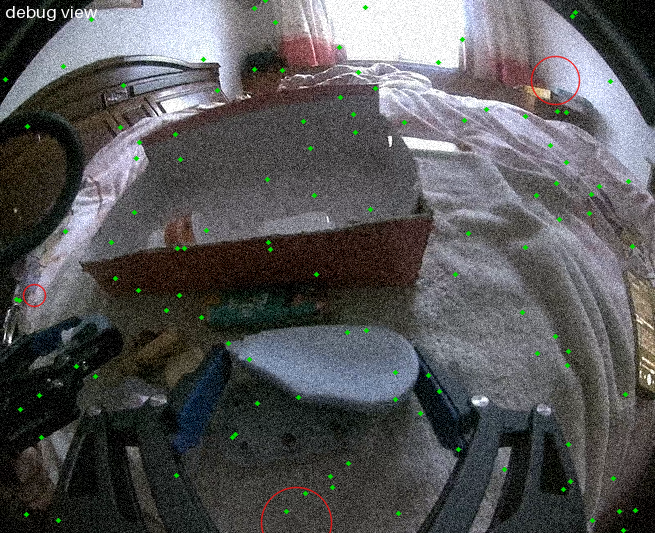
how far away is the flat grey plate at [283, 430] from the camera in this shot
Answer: 4 inches.
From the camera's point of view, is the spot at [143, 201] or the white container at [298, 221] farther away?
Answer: The spot at [143, 201].
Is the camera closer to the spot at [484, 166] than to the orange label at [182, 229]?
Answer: No.
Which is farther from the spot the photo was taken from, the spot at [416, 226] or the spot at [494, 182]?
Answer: The spot at [494, 182].
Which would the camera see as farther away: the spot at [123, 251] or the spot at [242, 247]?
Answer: The spot at [123, 251].
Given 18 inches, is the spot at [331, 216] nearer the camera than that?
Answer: Yes.
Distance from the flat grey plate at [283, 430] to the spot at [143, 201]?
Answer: 11 inches.
